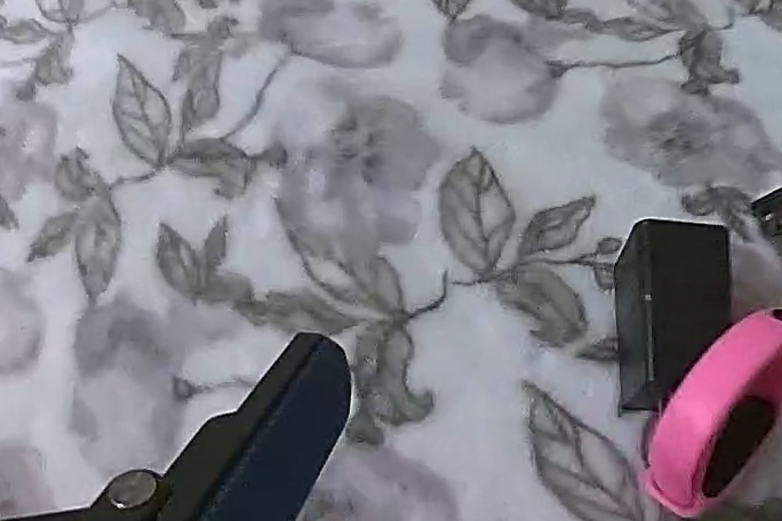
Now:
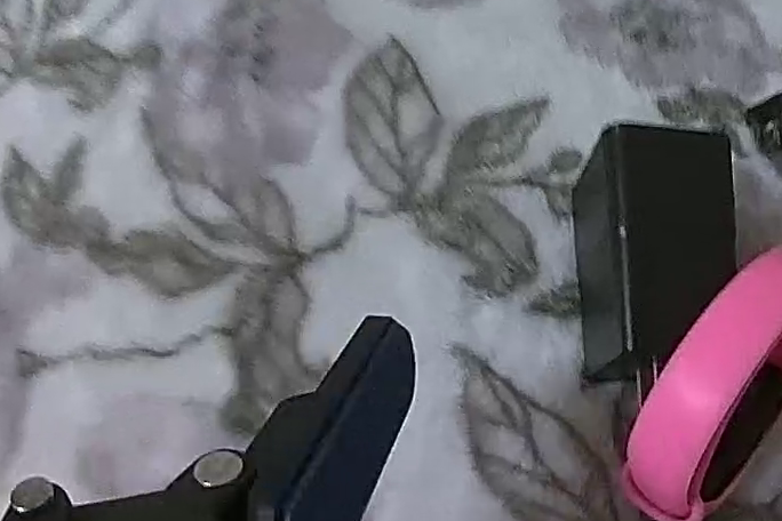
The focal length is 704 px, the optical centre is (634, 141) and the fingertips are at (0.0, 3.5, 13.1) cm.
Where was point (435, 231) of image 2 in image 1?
[509, 297]
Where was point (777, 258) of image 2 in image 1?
[760, 318]
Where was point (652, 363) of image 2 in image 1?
[666, 395]
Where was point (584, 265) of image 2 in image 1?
[621, 324]
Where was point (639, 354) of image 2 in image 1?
[659, 389]
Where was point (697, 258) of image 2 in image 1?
[701, 319]
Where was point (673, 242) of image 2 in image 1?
[684, 307]
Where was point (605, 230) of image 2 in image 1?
[636, 298]
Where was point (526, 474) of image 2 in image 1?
[574, 476]
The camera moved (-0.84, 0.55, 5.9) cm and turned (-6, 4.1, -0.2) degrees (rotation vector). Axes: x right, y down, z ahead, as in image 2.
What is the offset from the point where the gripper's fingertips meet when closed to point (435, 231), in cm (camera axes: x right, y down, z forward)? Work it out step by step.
Match in image 1: (509, 297)
Lens distortion: too large to triangulate
Depth by eye ~ 16.9 cm
Right of the camera ~ -5.0 cm
Down from the camera ~ 2.2 cm
Offset = (right, down, depth) - fingertips = (-5.0, 2.2, 16.9) - (0.0, 3.5, 13.1) = (-5.0, -1.3, 3.8) cm
Between the fingers? no
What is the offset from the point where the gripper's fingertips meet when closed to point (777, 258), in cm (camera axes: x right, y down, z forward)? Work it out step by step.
Match in image 1: (760, 318)
Lens distortion: small
Corrected for the turn = (760, 318) rotated by (6, -4.1, 0.2) degrees = (706, 240)
Disparity in x = 706 - 777 = -71 px
Pixels from centre = 706 - 634 = 72 px
Depth = (focal length * move right - pixels from centre * move ahead) / disparity = (704 * (-0.84) - 72 * 5.9) / (-71) = (-591.36 - 424.8) / (-71) = -1016.16 / (-71) = 14.3 cm
Right of the camera = (x - centre x) * depth / focal length = (777 - 634) * 14.3 / 704 = 2.9 cm
Down from the camera = (y - centre y) * depth / focal length = (258 - 141) * 14.3 / 704 = 2.4 cm
Offset = (right, down, depth) - fingertips = (2.9, 2.4, 14.3) - (0.0, 3.5, 13.1) = (2.9, -1.1, 1.2) cm
Between the fingers? no
